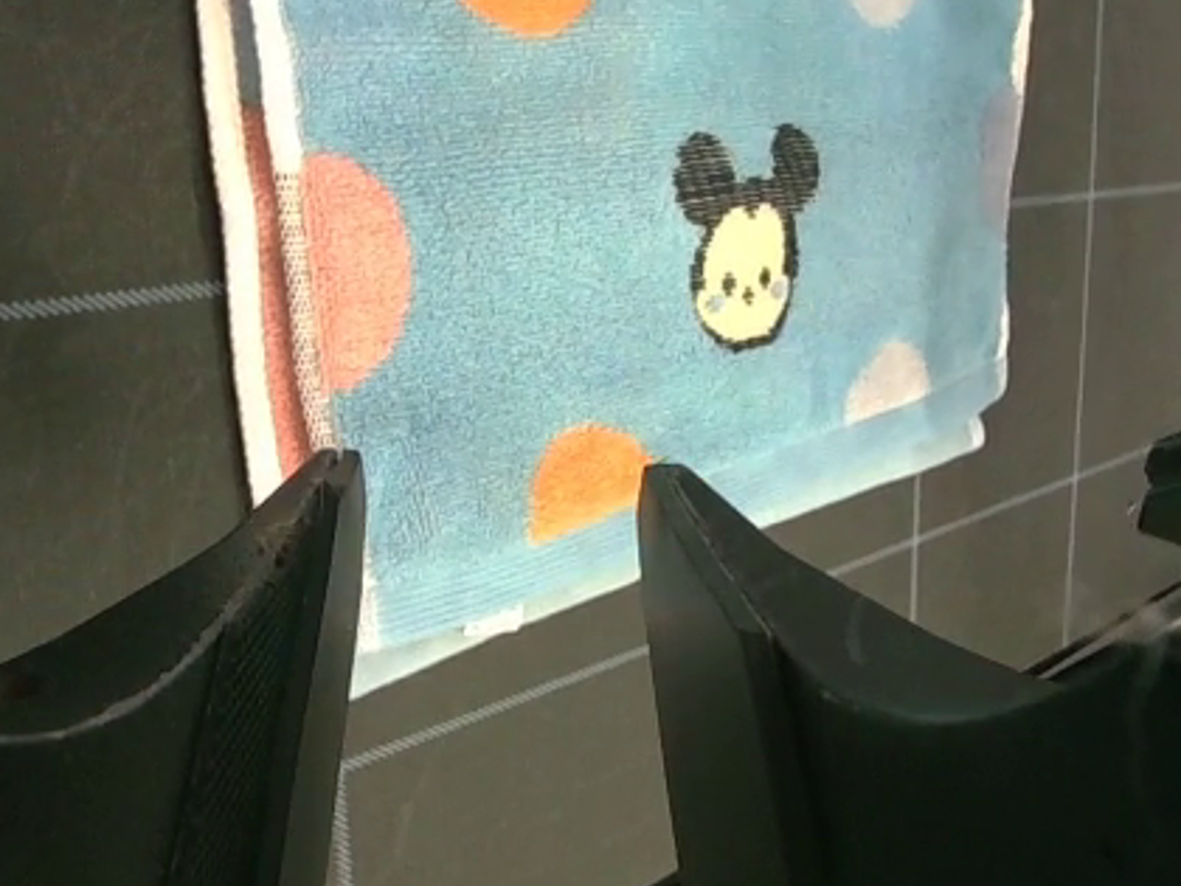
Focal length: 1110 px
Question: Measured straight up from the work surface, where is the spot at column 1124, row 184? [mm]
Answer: It's 0 millimetres up.

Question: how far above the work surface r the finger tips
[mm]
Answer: The tips are 88 millimetres up.

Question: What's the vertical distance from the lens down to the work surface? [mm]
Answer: It's 206 millimetres up.

